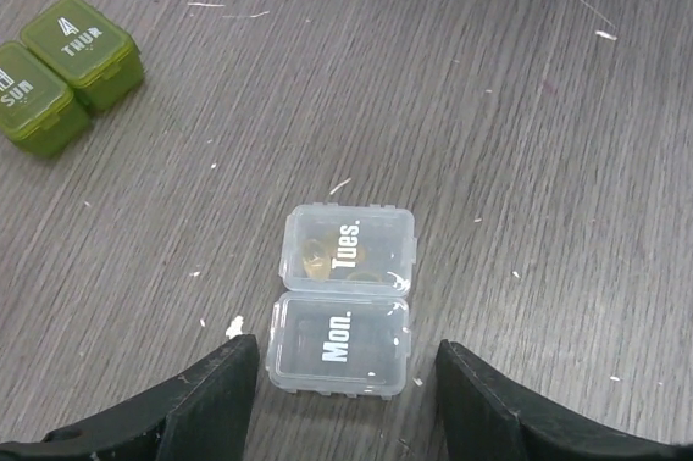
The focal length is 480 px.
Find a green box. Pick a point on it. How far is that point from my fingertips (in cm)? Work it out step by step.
Where the fingertips would meet: pixel (345, 347), depth ≈ 14.9 cm
Green box: pixel (90, 53), depth ≈ 17.6 cm
Ahead = object depth - fingertip depth = 17.6 - 14.9 = 2.7 cm
Right of the fingertips ≈ -9.5 cm
Down from the fingertips ≈ -10.6 cm
Distance = √(ahead² + right² + down²) = √(2.7² + (-9.5)² + (-10.6)²) = 14.5 cm
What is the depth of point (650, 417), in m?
0.14
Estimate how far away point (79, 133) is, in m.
0.19
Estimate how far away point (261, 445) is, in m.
0.15
